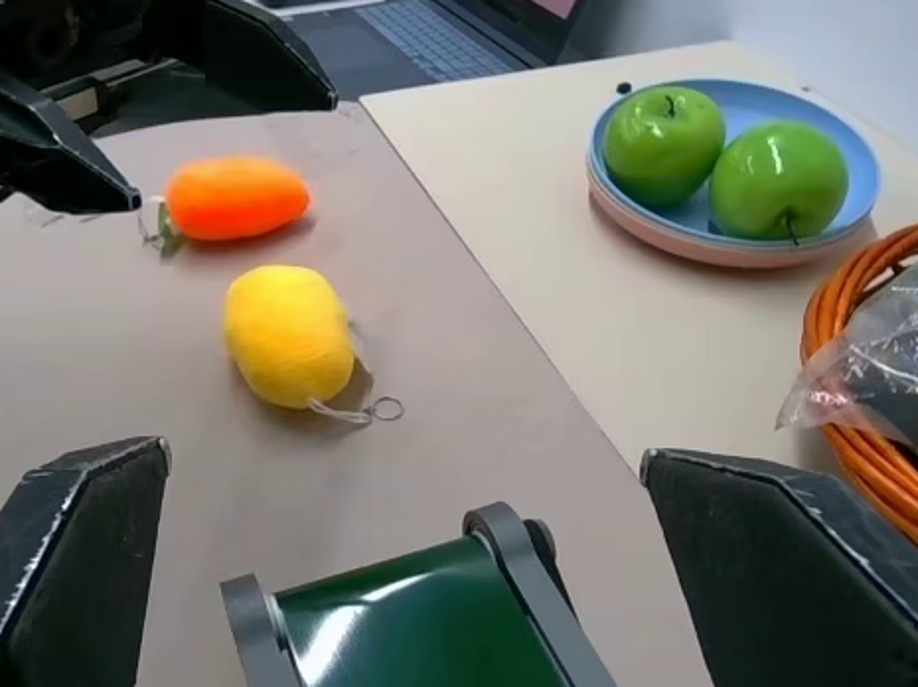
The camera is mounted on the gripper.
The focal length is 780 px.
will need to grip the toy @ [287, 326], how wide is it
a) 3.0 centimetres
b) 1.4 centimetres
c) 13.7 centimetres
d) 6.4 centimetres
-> d
